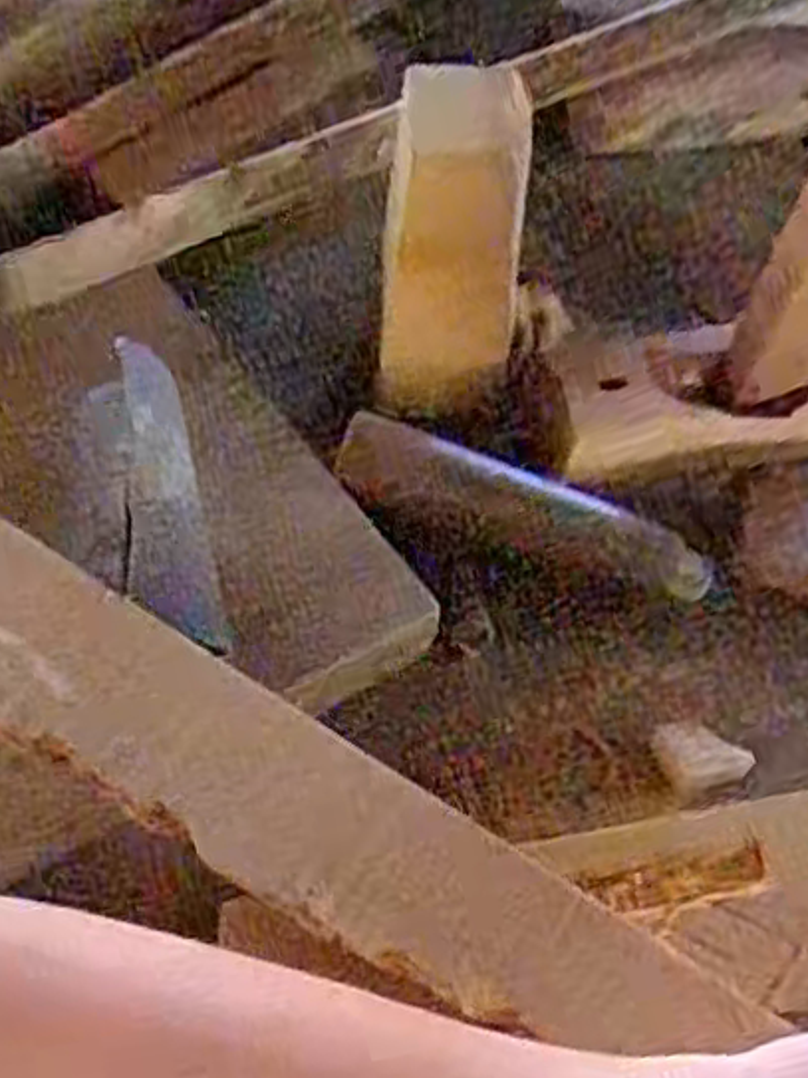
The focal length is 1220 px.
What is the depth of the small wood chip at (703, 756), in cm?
41.3
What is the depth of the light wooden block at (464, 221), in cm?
44.2
